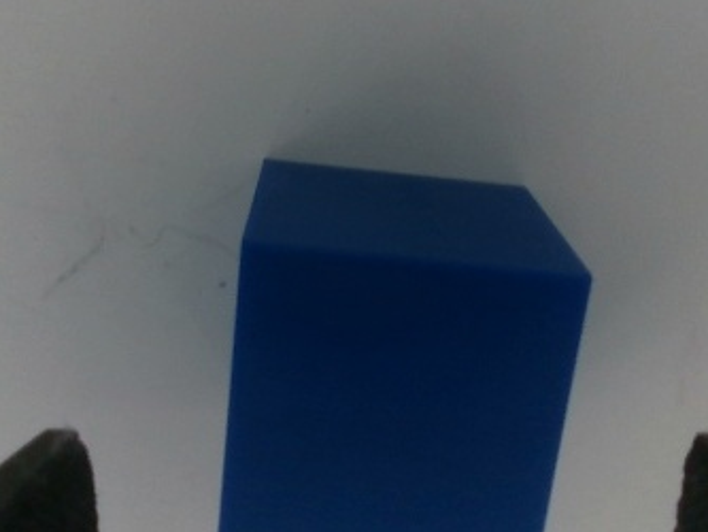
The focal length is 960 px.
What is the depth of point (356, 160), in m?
0.18
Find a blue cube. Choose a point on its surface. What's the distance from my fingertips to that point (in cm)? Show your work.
Where the fingertips would meet: pixel (392, 499), depth ≈ 11.9 cm
Blue cube: pixel (400, 362), depth ≈ 13.8 cm
Forward = object depth − fingertip depth = 13.8 − 11.9 = 1.9 cm
Right of the fingertips ≈ 0.2 cm
Down from the fingertips ≈ -1.4 cm
Straight-line distance = √(forward² + right² + down²) = √(1.9² + 0.2² + (-1.4)²) = 2.4 cm
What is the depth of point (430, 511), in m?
0.14
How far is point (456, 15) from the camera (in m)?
0.17
